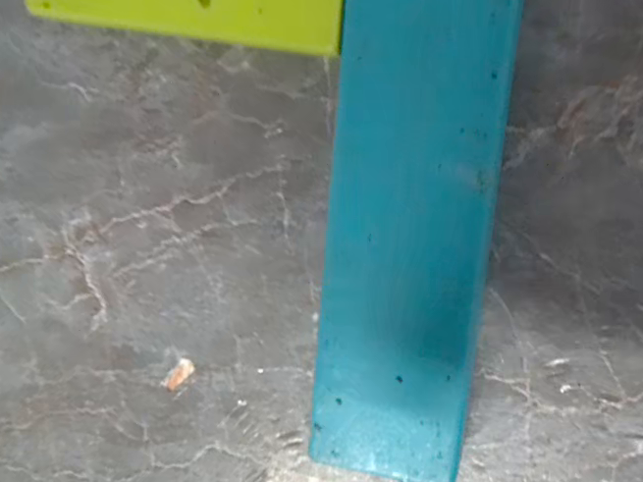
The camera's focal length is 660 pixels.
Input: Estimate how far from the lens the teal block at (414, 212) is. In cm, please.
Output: Approximately 11.7 cm.
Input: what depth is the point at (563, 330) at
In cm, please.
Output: It's 12.5 cm away.
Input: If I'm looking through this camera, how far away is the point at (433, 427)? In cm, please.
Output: The point at (433, 427) sits about 12.1 cm away.
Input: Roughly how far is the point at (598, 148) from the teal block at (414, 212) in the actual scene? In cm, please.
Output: It's about 3.8 cm.
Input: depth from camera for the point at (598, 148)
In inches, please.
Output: 4.7 in, roughly.
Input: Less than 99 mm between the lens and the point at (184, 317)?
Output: No
